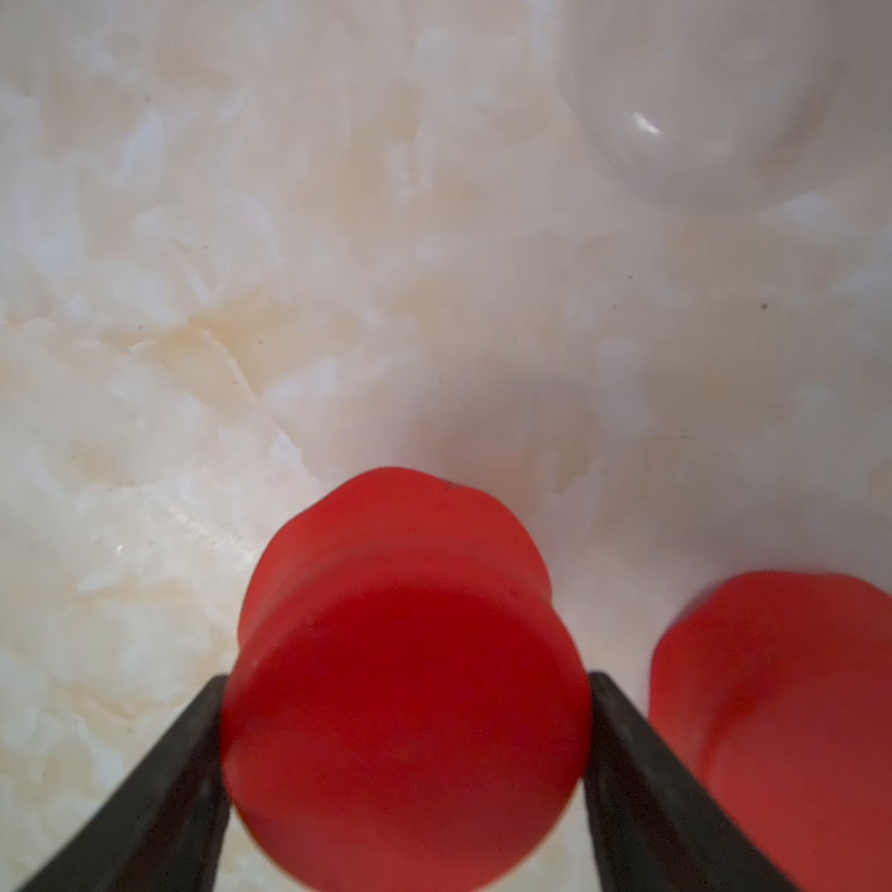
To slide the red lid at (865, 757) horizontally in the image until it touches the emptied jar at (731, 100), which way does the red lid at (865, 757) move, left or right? Left
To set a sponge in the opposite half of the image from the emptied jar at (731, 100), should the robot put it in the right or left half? Left
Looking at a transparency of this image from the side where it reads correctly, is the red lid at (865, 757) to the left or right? Right
